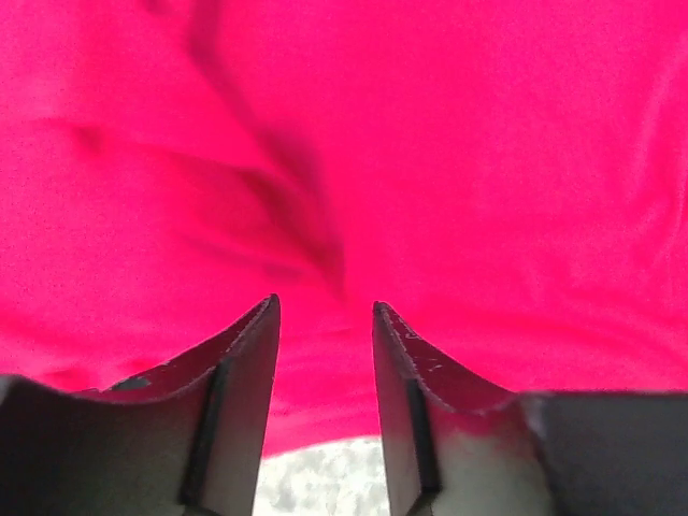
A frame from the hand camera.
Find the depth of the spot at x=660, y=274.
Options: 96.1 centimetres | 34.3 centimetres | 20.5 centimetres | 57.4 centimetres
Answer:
20.5 centimetres
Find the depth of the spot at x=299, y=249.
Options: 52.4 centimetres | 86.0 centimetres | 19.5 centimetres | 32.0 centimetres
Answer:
19.5 centimetres
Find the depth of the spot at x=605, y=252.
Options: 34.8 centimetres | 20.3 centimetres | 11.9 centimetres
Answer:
20.3 centimetres
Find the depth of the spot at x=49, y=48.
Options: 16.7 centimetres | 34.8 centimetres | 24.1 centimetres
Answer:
16.7 centimetres
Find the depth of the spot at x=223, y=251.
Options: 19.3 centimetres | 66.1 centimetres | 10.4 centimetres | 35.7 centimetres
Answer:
19.3 centimetres
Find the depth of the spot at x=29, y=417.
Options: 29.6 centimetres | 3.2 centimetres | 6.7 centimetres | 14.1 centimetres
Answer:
3.2 centimetres
